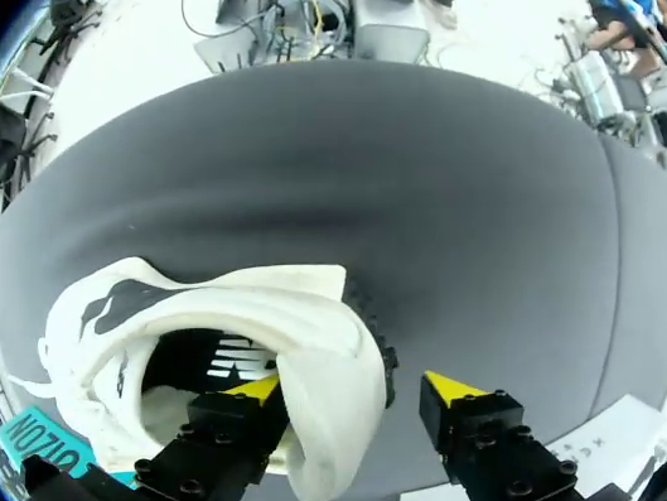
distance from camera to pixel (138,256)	165 mm
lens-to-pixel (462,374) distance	163 mm
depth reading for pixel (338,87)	160 mm
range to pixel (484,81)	159 mm
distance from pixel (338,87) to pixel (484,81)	120 mm
